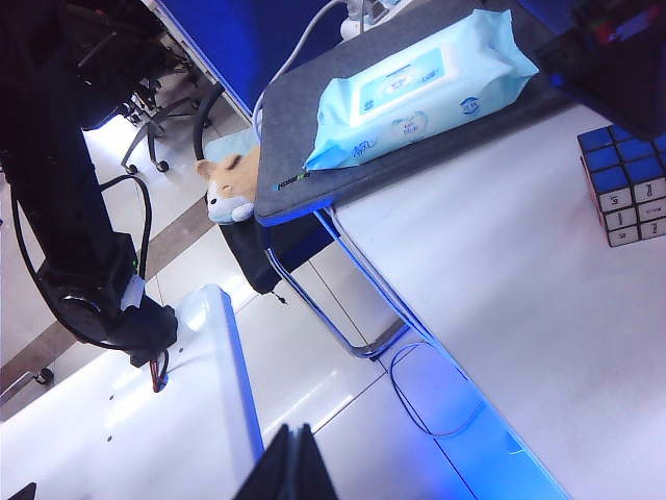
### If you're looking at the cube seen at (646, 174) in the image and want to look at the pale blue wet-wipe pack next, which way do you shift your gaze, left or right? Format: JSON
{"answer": "left"}

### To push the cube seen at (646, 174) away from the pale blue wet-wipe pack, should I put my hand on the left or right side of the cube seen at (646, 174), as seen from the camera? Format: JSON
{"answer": "left"}

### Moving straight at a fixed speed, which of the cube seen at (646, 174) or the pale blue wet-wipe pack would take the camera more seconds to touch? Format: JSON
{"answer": "the pale blue wet-wipe pack"}

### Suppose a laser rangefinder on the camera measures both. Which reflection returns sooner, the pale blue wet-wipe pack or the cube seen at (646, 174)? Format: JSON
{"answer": "the cube"}

